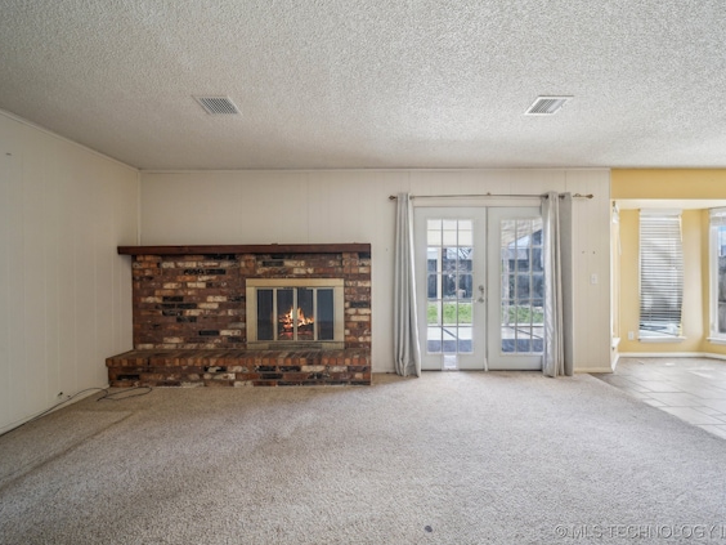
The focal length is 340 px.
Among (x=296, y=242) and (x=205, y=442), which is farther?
(x=296, y=242)

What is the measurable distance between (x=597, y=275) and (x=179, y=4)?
15.8 feet

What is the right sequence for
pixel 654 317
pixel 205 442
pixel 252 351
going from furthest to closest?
pixel 654 317 → pixel 252 351 → pixel 205 442

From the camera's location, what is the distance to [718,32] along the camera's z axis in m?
1.71

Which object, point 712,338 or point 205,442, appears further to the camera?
point 712,338

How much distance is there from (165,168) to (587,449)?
518 cm

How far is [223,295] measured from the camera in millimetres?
4174

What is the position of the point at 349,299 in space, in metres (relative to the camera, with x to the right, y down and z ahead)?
(-0.15, 0.33, 4.10)

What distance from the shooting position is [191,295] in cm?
419

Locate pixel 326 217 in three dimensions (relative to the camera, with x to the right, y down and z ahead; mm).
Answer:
(-455, -705, 4295)

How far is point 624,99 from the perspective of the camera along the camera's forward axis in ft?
7.93

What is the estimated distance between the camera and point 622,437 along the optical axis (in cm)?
250

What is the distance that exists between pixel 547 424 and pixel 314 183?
357cm

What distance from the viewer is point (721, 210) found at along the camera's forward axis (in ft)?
15.0

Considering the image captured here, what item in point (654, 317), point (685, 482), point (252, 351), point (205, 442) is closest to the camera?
point (685, 482)

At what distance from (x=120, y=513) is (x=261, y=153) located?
319cm

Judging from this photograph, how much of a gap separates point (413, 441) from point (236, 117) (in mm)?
2947

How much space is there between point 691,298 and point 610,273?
1899 millimetres

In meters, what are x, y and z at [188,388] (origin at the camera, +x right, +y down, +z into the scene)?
(-1.91, 1.28, 3.79)

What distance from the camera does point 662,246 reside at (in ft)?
15.8

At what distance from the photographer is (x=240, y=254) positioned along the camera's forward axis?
414 centimetres

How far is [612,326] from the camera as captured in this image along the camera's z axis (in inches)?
169
